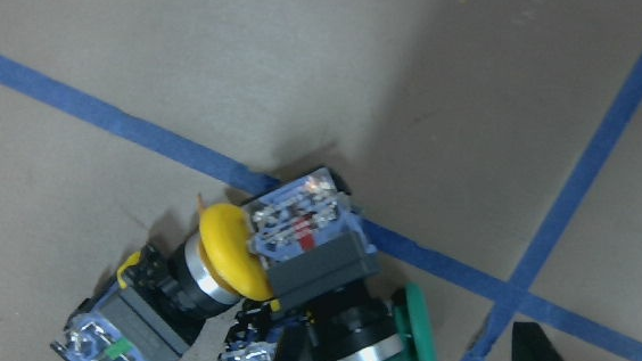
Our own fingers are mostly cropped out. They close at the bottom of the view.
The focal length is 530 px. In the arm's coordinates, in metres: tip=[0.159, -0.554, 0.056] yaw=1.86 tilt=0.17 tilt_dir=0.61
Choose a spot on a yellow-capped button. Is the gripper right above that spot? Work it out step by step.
Yellow-capped button: pixel (229, 251)
Going straight down, the gripper lands at: (398, 304)
Gap right in the image ~ -0.057 m
Gap up in the image ~ 0.022 m
Image right, in the arm's axes = (cos(yaw), sin(yaw)) = (cos(1.86), sin(1.86)) = (-0.285, 0.958)
Image up, in the arm's axes = (-sin(yaw), cos(yaw)) = (-0.958, -0.285)
Move = gap right * image right + gap up * image up = -0.057 * (-0.285, 0.958) + 0.022 * (-0.958, -0.285) = (-0.005, -0.061) m
Target = tip + move = (0.159, -0.554) + (-0.005, -0.061) = (0.154, -0.615) m
Length of the move = sqrt((-0.005)**2 + (-0.061)**2) = 0.061 m
Lined up (within 0.02 m)? 0.061 >= 0.02, so no
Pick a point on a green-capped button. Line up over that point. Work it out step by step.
Green-capped button: pixel (370, 358)
Going straight down, the gripper lands at: (398, 304)
Gap right in the image ~ -0.011 m
Gap up in the image ~ -0.008 m
Image right, in the arm's axes = (cos(yaw), sin(yaw)) = (cos(1.86), sin(1.86)) = (-0.285, 0.958)
Image up, in the arm's axes = (-sin(yaw), cos(yaw)) = (-0.958, -0.285)
Move = gap right * image right + gap up * image up = -0.011 * (-0.285, 0.958) + (-0.008) * (-0.958, -0.285) = (0.011, -0.008) m
Target = tip + move = (0.159, -0.554) + (0.011, -0.008) = (0.170, -0.562) m
Length of the move = sqrt(0.011**2 + (-0.008)**2) = 0.014 m
Lined up before moving (within 0.02 m)? 0.014 < 0.02, so yes
